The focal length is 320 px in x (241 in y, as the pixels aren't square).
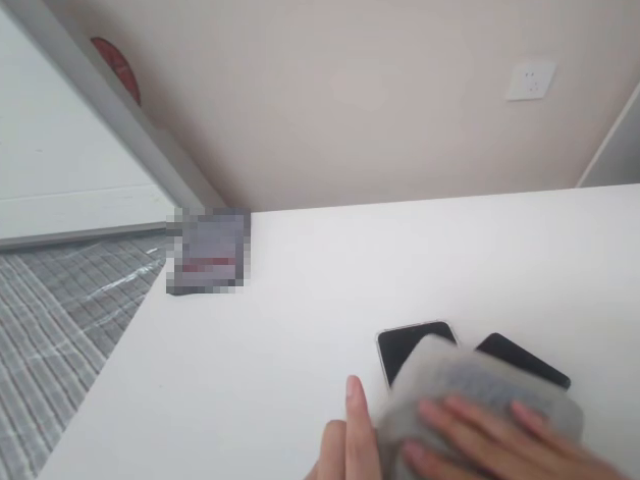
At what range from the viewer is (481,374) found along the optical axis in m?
0.236

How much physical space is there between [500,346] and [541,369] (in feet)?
0.119

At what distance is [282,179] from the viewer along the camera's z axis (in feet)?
2.617

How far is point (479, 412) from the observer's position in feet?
0.696

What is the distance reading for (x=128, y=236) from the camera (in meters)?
0.794

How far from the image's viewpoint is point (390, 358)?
27.5cm

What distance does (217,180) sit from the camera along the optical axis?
804 mm

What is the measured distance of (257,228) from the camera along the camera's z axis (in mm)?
471

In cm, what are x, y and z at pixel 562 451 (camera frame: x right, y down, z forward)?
(15.3, 18.0, 18.2)

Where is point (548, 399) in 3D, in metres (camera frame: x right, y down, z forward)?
(0.166, 0.156, 0.210)

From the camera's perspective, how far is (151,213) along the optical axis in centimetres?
71.4

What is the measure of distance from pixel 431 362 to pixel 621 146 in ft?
2.747

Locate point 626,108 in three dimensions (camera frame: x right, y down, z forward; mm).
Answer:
(687, -399, 593)

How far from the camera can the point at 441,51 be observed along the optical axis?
59.9cm

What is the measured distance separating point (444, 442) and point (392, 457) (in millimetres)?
36

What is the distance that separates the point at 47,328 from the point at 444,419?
0.686 metres

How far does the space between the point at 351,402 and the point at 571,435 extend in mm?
157

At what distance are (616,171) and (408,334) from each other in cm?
81.3
